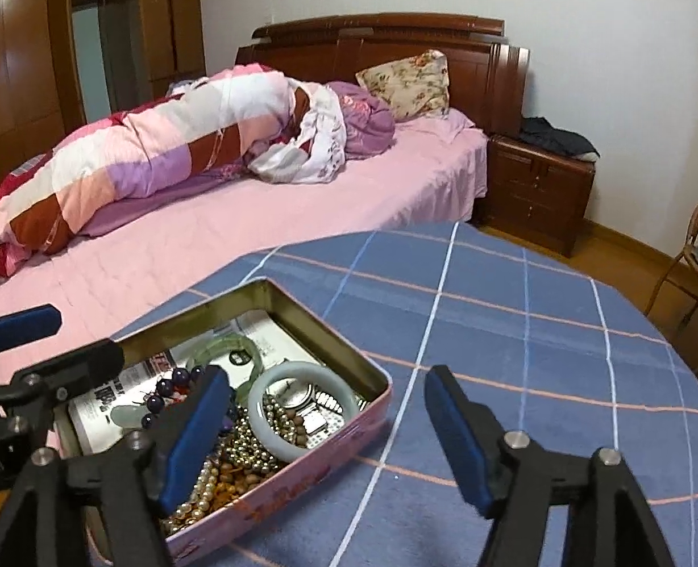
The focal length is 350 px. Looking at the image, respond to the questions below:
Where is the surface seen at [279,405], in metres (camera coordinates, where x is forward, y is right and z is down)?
(0.222, -0.046, 0.082)

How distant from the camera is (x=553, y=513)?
0.532ft

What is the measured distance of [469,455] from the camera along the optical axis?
0.077m

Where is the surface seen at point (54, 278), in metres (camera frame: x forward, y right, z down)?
(0.583, -0.665, -0.010)

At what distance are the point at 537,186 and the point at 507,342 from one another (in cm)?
142.1

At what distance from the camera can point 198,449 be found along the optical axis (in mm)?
80

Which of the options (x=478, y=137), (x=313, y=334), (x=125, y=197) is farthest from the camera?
(x=478, y=137)

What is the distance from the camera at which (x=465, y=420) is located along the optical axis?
8.6 cm

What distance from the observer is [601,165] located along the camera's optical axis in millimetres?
1460

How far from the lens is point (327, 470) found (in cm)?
18.7

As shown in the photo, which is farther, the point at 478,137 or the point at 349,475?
the point at 478,137

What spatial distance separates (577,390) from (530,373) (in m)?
0.047

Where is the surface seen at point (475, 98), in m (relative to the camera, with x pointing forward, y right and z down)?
(1.474, 0.643, -0.907)

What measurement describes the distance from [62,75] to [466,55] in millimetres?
2578

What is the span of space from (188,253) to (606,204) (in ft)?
6.698

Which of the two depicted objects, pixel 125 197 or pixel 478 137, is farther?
pixel 478 137

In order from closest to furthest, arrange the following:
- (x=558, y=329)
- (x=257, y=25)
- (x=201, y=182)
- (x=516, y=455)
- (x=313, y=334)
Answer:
1. (x=516, y=455)
2. (x=313, y=334)
3. (x=558, y=329)
4. (x=201, y=182)
5. (x=257, y=25)

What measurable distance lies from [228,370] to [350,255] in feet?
0.597

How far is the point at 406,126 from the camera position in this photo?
1460mm

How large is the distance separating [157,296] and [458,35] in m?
1.824

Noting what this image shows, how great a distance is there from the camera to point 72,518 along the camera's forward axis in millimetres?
49

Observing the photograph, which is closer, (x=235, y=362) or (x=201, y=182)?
(x=235, y=362)

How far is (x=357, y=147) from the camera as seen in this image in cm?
109.7
